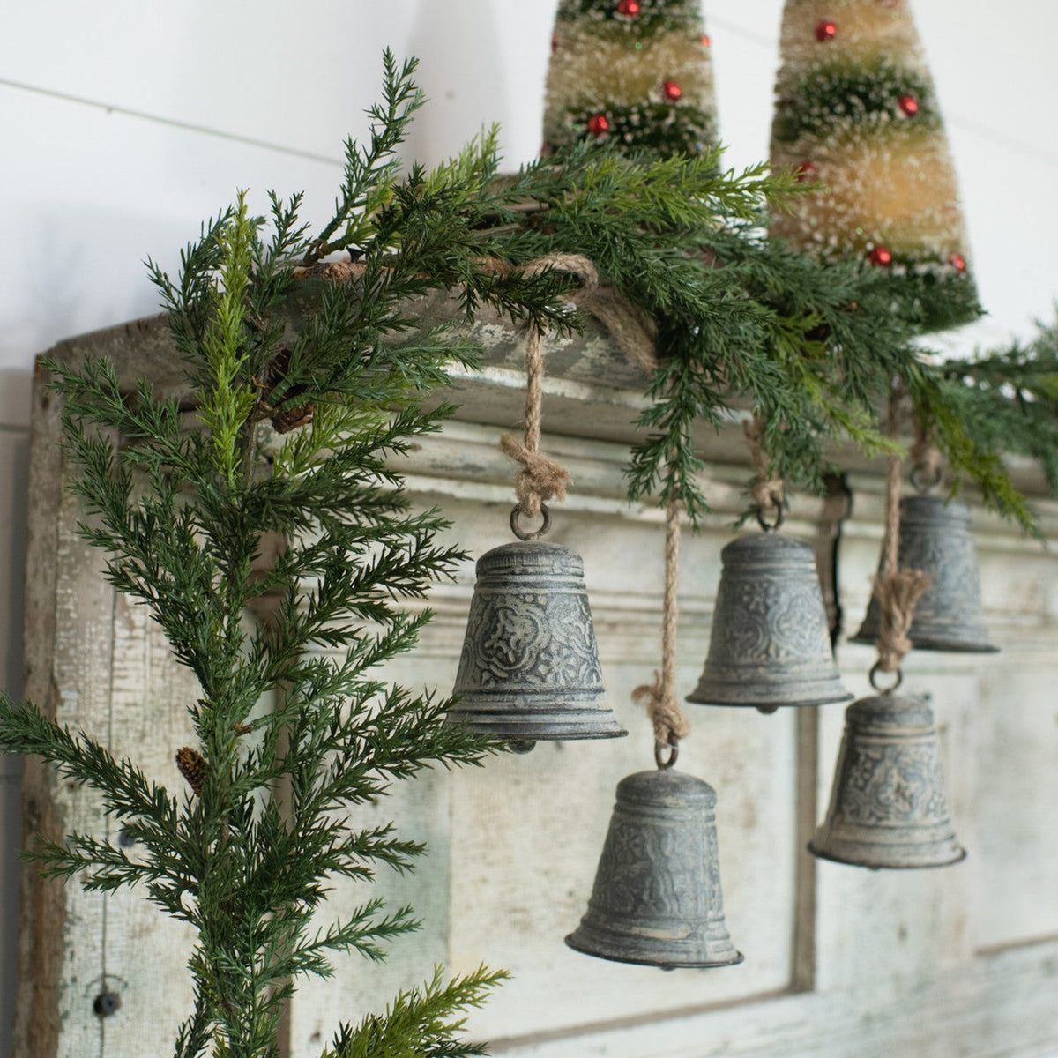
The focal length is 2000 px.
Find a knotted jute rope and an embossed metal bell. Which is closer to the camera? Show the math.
Knotted jute rope: at (890, 575), depth ≈ 86.9 cm
Embossed metal bell: at (532, 650), depth ≈ 69.8 cm
Comparison: 69.8 < 86.9
Closer to the camera: embossed metal bell
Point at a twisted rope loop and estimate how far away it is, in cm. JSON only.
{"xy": [666, 677], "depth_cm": 75.8}
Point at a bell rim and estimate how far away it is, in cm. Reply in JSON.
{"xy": [650, 962], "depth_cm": 74.4}
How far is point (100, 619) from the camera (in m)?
0.761
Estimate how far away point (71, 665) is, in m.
0.752
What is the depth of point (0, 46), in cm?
76.5
